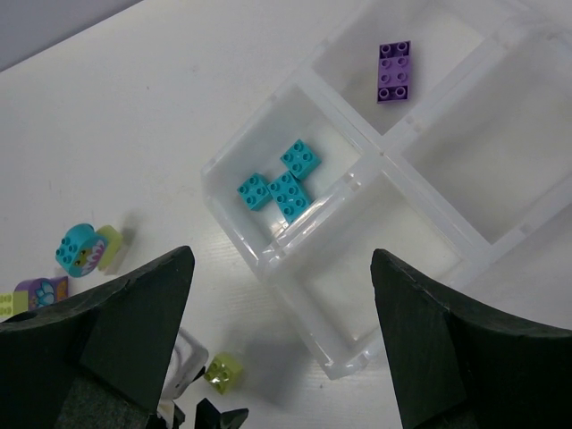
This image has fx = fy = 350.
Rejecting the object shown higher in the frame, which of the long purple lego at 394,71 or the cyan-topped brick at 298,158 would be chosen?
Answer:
the cyan-topped brick
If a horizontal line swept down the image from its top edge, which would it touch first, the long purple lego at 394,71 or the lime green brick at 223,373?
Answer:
the long purple lego
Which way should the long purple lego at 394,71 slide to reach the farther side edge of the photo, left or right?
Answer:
left
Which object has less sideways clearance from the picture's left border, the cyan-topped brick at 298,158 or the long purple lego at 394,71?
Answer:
the cyan-topped brick
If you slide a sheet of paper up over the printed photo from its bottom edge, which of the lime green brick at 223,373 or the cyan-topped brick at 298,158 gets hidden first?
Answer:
the lime green brick
